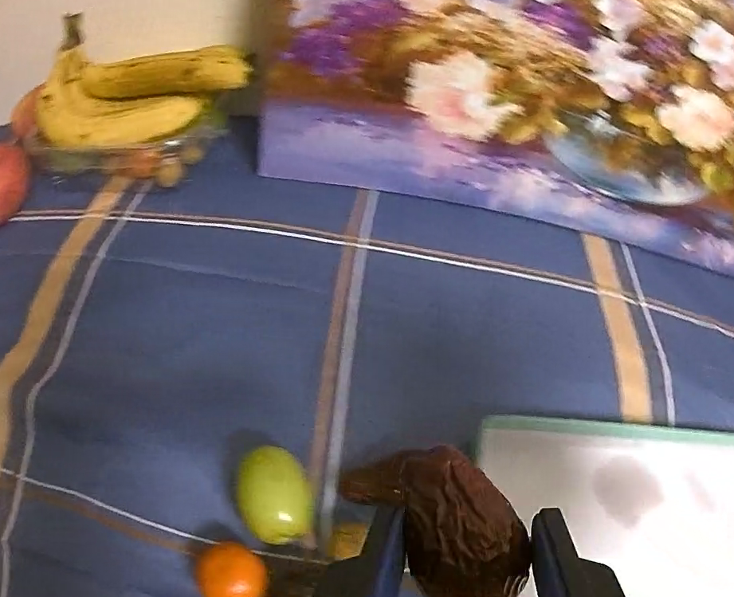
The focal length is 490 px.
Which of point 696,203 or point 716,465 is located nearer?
point 716,465

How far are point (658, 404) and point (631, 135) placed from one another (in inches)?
8.68

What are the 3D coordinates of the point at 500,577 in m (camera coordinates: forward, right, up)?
(0.095, 0.029, -0.063)

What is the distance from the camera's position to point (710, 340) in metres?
0.351

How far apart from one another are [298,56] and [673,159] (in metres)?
0.316

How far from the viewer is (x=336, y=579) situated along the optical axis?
0.259 ft

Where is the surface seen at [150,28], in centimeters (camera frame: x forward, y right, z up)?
(37.9, -21.2, 25.9)

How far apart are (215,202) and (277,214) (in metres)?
0.055

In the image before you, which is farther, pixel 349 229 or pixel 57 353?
pixel 349 229

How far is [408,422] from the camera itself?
28.0 centimetres

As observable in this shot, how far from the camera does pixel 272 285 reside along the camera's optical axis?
0.331m

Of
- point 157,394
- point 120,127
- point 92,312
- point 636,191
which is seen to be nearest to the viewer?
point 157,394

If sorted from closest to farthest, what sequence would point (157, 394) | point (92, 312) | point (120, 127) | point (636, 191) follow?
1. point (157, 394)
2. point (92, 312)
3. point (120, 127)
4. point (636, 191)

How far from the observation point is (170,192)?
386 mm

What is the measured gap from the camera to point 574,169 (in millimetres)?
375

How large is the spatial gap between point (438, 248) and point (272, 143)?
0.163 metres

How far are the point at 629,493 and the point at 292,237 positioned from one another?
296 mm

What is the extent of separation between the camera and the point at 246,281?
0.332 m

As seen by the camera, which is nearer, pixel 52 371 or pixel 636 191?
pixel 52 371

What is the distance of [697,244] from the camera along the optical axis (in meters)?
0.397

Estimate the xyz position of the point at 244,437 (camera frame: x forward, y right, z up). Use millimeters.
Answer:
(265, -72, -75)

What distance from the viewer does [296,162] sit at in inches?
15.64

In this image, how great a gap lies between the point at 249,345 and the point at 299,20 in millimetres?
237
